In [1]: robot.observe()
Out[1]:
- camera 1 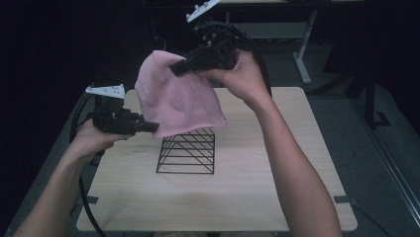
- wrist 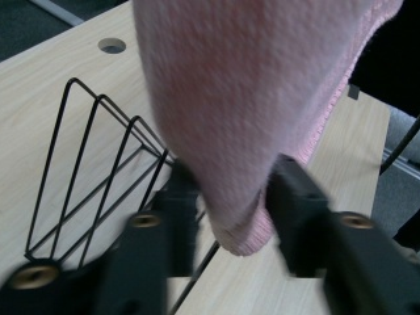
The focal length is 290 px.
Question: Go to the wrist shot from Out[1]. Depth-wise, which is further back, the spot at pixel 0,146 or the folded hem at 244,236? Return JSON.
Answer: {"estimate": "spot at pixel 0,146"}

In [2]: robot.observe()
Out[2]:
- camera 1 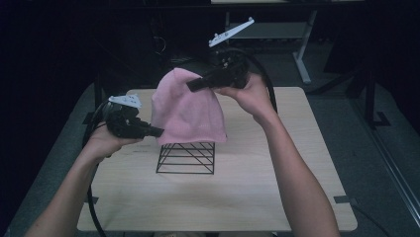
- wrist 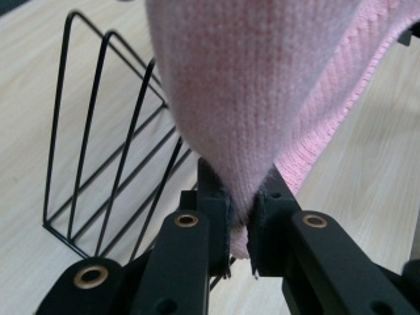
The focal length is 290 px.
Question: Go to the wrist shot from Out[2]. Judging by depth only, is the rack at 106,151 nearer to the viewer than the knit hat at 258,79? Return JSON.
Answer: {"estimate": false}

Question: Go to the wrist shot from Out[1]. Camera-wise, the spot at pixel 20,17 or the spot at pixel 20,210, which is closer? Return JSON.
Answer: {"estimate": "spot at pixel 20,210"}

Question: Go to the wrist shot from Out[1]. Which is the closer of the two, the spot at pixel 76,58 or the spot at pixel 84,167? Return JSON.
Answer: {"estimate": "spot at pixel 84,167"}

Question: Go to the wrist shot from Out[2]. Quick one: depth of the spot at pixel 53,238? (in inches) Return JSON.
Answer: {"estimate_in": 10.7}

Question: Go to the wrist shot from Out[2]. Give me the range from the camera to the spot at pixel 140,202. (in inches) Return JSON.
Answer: {"estimate_in": 11.9}

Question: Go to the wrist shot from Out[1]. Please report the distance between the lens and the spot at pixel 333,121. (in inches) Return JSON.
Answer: {"estimate_in": 20.9}

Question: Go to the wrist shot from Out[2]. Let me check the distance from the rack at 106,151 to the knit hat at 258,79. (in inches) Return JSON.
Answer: {"estimate_in": 11.4}

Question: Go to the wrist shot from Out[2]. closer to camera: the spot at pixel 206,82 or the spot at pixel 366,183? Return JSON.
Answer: {"estimate": "spot at pixel 206,82"}

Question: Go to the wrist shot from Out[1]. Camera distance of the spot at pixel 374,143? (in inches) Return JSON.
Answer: {"estimate_in": 20.4}

